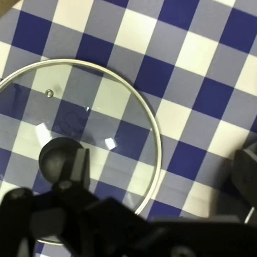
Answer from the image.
What distance is the lid seen at x=103, y=103 from the camera at? (Unit: cm) Roughly is fine. Tell me briefly.
Looks like 33 centimetres.

Please estimate how far the surface at x=154, y=80 lies from the lid seen at x=103, y=103. (Unit: cm) Roughly is fine. Tell me briefly.
Somewhere around 7 centimetres.

From this vantage point, how far off is the surface at x=240, y=144? (Unit: cm) Roughly is fine. Tell me briefly.
The camera is 35 centimetres from the surface at x=240, y=144.

Need depth of the surface at x=210, y=91 from the camera. (Unit: cm) Roughly is fine. Tell me briefly.
I'd estimate 34 centimetres.

Tell me how far into the scene the surface at x=196, y=23 sits, measured from the camera. (Unit: cm) Roughly is fine. Tell me briefly.
It's 32 centimetres away.

how far is the surface at x=95, y=179 from the surface at x=90, y=62 in real life
(Unit: cm) Roughly is fine. Tell me briefly.
Approximately 15 centimetres.

